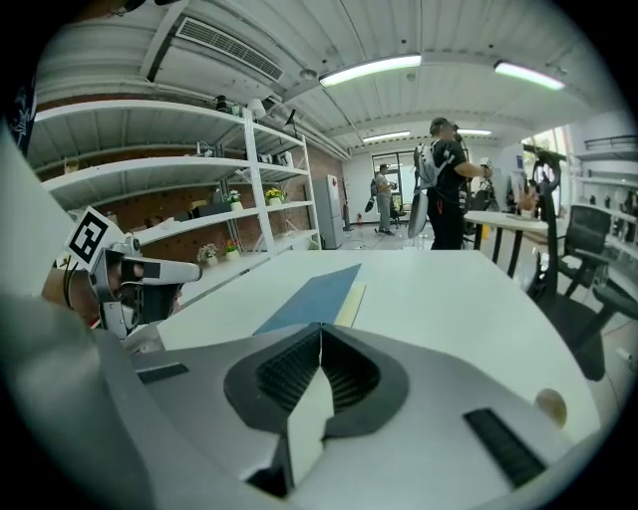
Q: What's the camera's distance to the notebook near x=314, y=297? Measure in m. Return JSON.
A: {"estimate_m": 0.3}
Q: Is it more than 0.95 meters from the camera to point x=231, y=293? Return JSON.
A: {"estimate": false}
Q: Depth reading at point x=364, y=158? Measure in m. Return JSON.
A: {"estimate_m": 4.8}
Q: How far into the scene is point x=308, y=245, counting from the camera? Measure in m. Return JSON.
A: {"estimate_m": 3.1}
